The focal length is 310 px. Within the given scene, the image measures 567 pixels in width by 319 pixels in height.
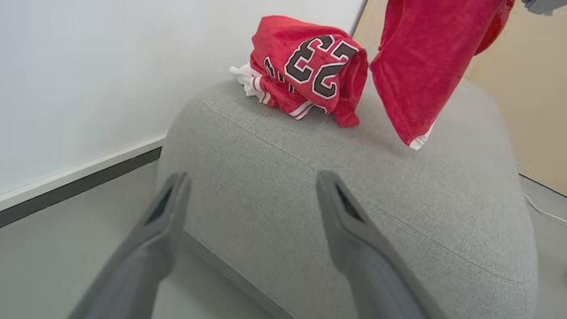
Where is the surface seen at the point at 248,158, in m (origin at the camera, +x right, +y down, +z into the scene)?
(-0.048, -0.001, 0.427)

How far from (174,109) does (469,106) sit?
675mm

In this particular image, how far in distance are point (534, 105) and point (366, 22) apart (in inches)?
30.66

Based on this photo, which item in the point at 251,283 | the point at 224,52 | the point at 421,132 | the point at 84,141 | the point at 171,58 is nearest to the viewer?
the point at 421,132

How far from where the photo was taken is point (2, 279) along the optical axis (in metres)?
0.440

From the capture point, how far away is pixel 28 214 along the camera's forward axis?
0.539m

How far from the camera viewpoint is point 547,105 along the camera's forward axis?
1.366 meters

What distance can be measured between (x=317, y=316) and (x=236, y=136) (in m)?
0.277

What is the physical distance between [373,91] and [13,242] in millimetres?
703

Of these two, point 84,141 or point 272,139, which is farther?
point 84,141

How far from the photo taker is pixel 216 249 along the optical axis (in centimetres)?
49.9

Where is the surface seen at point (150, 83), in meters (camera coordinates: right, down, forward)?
(-0.293, -0.169, 0.658)

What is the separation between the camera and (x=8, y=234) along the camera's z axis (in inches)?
19.64

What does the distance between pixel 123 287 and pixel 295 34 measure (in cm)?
42.7

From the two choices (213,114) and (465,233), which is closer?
(465,233)

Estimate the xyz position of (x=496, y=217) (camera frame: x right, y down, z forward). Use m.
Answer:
(0.261, 0.071, 0.410)

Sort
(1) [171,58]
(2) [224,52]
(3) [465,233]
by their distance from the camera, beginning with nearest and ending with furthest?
(3) [465,233] < (1) [171,58] < (2) [224,52]

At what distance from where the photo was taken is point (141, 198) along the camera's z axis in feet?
2.243

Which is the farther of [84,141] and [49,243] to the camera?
[84,141]

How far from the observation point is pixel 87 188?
2.097 feet

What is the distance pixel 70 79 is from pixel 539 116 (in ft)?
5.560

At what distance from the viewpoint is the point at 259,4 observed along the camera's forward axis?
0.853 metres

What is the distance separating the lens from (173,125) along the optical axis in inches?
19.19
